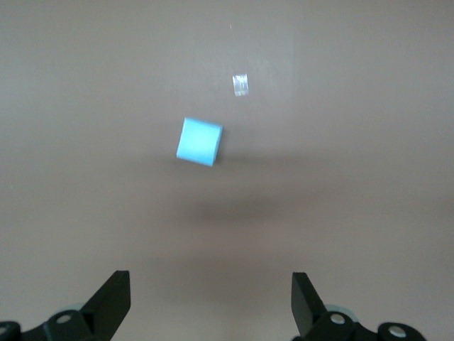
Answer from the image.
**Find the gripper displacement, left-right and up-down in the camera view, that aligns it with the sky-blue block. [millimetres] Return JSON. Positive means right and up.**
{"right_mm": -35, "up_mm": 99}

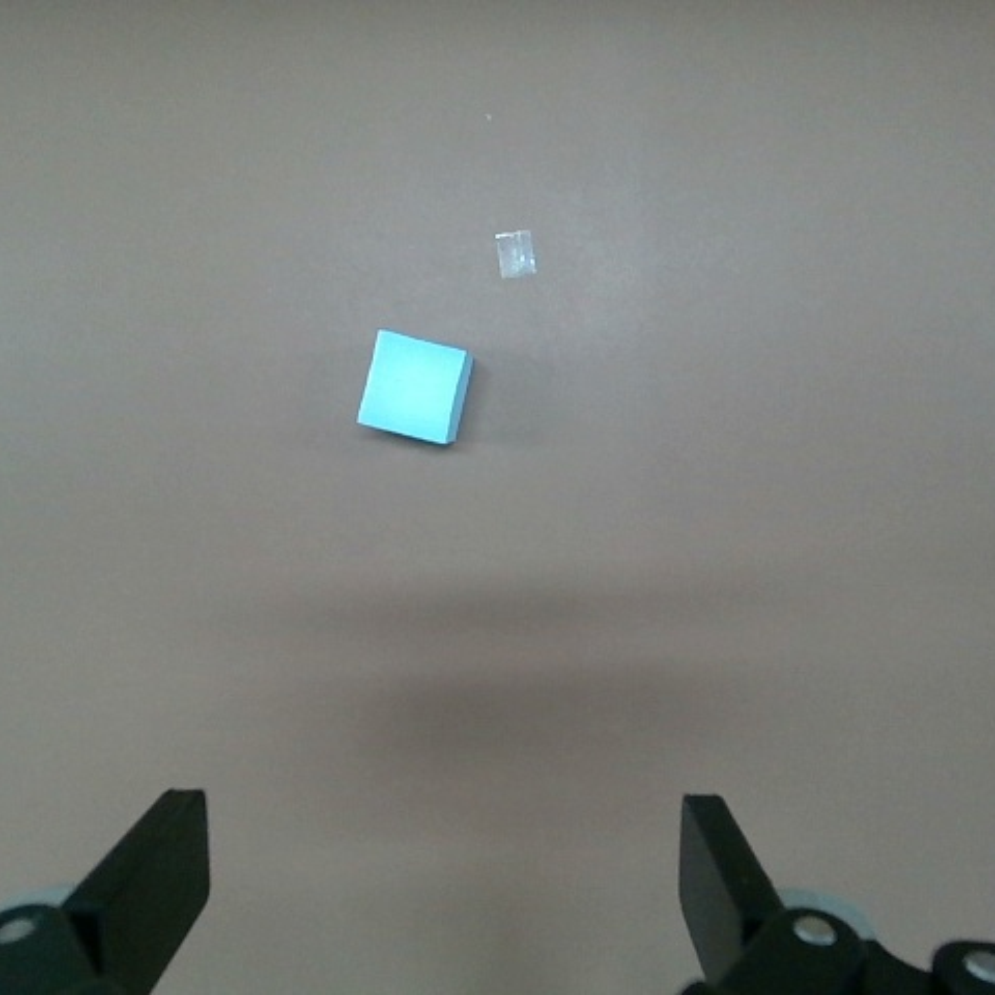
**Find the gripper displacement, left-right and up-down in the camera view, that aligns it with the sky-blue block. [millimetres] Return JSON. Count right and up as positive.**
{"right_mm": -43, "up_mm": 107}

